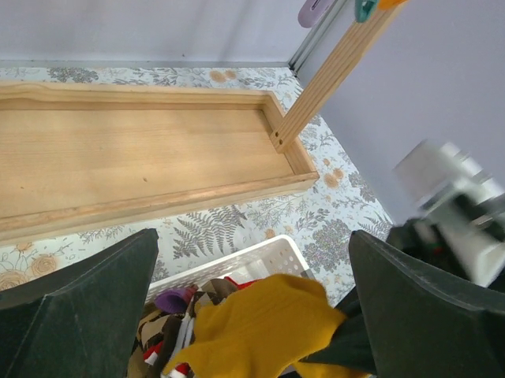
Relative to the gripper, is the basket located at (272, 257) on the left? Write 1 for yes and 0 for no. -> 0
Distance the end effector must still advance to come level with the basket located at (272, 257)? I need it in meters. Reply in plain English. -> Approximately 0.194 meters.
